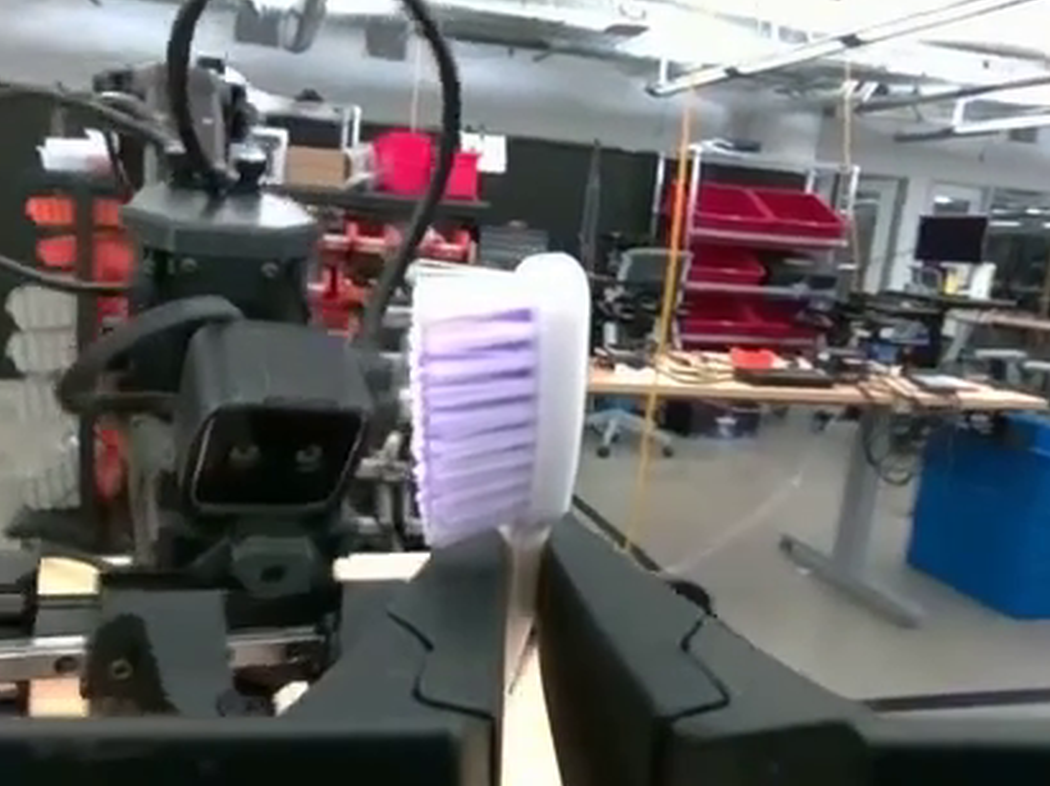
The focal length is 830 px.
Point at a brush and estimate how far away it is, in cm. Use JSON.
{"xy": [500, 321], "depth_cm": 9.0}
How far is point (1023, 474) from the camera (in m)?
2.729
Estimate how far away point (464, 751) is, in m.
0.034
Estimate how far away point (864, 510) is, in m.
2.873
